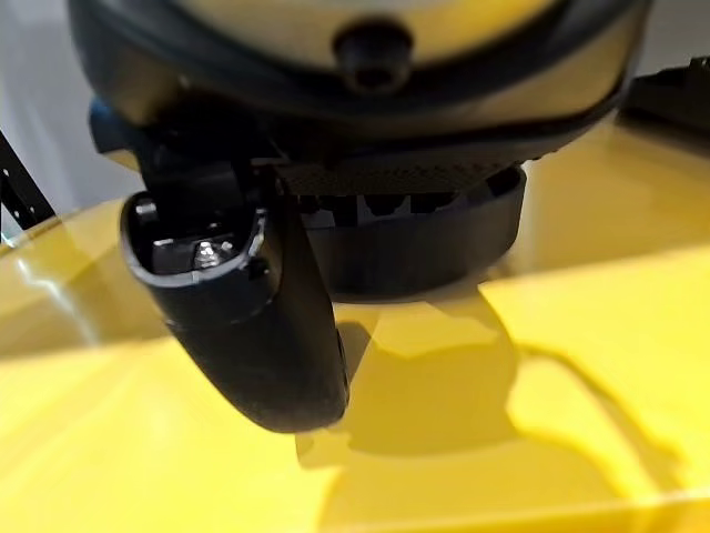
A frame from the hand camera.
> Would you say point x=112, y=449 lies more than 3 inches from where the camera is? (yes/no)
Yes.
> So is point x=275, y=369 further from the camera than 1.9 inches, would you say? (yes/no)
Yes.
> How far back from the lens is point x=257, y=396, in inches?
2.8
